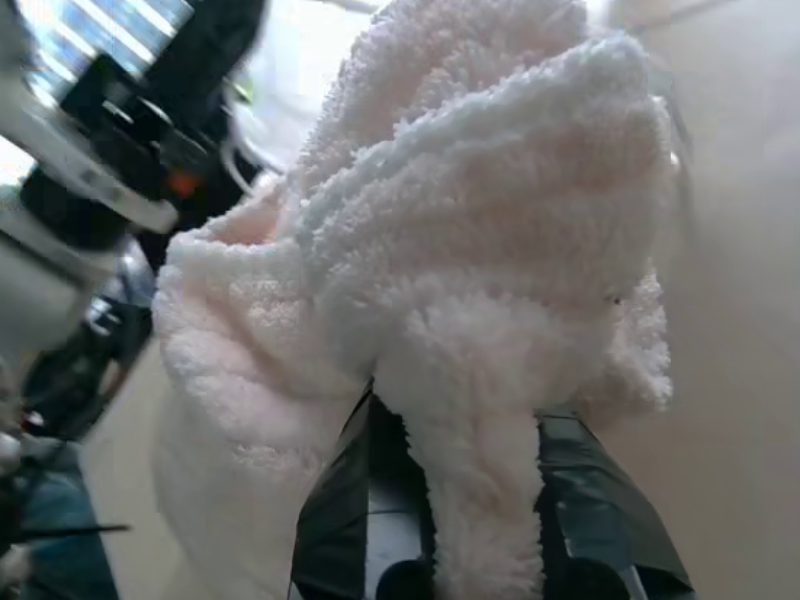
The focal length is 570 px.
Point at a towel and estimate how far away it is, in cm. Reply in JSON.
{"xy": [447, 250], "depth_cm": 6.2}
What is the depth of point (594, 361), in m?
0.063
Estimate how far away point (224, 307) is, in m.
0.110
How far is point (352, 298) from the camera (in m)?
0.065
